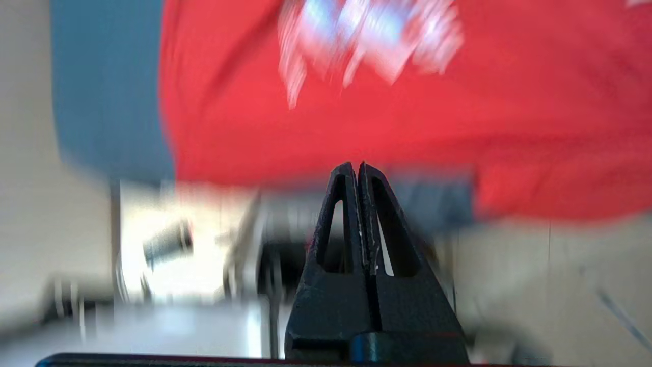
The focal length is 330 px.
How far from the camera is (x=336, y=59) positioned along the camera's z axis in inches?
14.10

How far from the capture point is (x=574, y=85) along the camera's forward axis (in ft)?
0.874

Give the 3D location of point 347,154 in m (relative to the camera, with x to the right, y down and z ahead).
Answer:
(0.024, -0.033, 0.360)

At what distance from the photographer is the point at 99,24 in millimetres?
546

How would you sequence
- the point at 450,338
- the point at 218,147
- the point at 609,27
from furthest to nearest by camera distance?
the point at 218,147 → the point at 609,27 → the point at 450,338

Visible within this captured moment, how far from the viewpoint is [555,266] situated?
2.324ft

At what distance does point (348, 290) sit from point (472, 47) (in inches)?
11.40

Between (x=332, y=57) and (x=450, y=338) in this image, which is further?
(x=332, y=57)

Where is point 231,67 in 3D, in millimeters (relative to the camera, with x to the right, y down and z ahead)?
(-120, -149, 423)

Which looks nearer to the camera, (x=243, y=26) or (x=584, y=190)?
(x=584, y=190)

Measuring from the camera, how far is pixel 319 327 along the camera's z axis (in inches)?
2.80

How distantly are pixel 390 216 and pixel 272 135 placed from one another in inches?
12.56

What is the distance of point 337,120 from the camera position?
36.2 centimetres

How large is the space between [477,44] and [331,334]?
0.995 ft

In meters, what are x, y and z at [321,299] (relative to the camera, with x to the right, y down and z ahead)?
(-0.001, 0.027, 0.078)

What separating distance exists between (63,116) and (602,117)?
78.1 centimetres

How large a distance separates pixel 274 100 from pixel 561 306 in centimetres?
74.8

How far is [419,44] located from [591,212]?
0.211 metres

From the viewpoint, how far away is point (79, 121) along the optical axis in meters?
0.582

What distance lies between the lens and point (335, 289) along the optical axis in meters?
0.080

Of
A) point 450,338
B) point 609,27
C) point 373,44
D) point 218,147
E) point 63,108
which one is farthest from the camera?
point 63,108

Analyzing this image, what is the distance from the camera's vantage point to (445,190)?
325mm

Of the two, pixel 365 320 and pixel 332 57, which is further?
pixel 332 57
